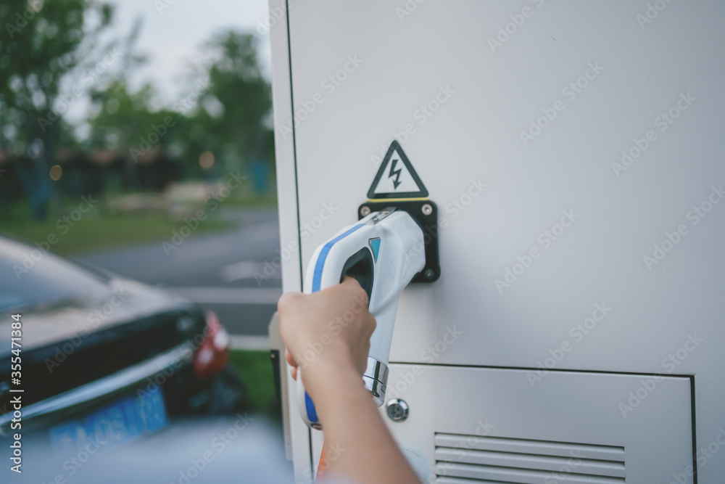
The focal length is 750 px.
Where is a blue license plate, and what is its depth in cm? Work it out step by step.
Location: (112, 422)
Edges: (53, 443), (164, 406)
Span in the image = sqrt((164 - 53)**2 + (443 - 406)**2) = 117 px
Real span ~ 38.3 cm
Depth = focal length * real span / span in the image = 750 * 38.3 / 117 = 245.5 cm
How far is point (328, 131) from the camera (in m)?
1.726
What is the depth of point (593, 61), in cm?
155.6
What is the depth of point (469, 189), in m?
1.640
